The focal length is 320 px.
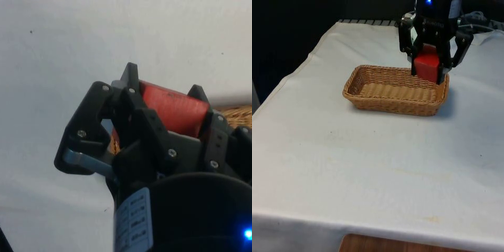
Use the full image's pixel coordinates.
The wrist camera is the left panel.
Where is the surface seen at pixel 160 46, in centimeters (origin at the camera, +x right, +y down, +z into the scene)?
(5.0, -11.5, 46.7)

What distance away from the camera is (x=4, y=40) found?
17.27 inches

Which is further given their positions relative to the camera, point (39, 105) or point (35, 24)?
point (39, 105)

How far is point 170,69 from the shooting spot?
0.491m

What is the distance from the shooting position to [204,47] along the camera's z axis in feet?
1.562

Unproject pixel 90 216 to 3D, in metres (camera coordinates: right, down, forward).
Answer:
(-0.079, 0.198, 0.698)

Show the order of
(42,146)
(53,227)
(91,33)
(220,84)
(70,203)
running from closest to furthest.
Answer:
(91,33)
(220,84)
(42,146)
(70,203)
(53,227)

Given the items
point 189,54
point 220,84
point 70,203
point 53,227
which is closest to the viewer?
point 189,54

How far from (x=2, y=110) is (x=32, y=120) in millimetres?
47

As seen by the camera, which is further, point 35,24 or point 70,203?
point 70,203

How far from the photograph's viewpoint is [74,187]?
2.087ft

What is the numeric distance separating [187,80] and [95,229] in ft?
1.376

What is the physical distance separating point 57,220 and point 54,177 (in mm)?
139

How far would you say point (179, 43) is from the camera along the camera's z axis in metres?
0.467

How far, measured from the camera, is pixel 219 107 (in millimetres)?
547

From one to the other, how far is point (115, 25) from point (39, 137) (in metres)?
0.232

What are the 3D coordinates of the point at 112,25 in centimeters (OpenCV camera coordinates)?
(-1.8, -13.8, 44.0)

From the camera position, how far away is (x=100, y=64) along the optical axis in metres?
0.474

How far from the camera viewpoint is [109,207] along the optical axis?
27.05 inches

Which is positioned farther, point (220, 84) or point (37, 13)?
point (220, 84)

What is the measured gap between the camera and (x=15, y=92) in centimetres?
48.9

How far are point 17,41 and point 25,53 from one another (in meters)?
0.020

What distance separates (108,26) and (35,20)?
0.319 ft
